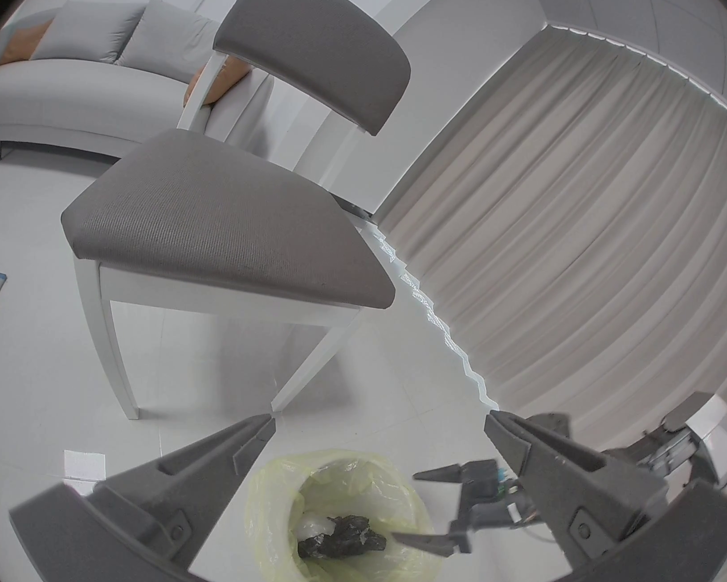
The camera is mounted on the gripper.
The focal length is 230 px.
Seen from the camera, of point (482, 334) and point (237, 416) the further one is point (482, 334).
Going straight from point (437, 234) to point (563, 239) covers 0.86 metres.
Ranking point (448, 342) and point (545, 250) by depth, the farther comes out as point (448, 342).
